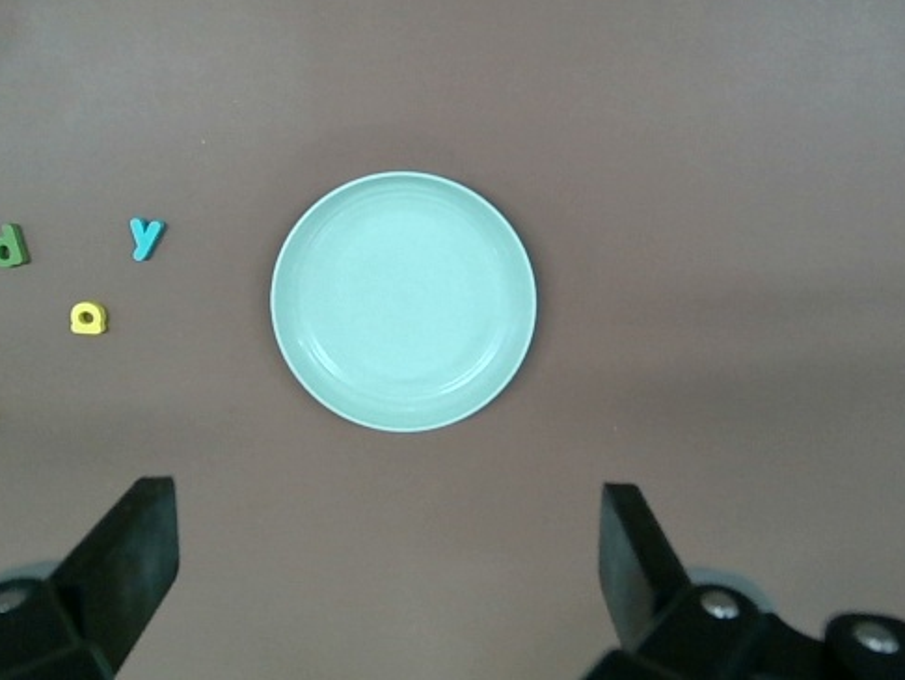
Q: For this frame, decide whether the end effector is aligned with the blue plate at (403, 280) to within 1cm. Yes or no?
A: No
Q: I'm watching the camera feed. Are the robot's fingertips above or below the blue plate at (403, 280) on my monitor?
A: Below
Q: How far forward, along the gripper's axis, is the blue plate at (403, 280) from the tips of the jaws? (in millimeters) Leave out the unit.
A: 394
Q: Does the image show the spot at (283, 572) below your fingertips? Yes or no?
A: Yes
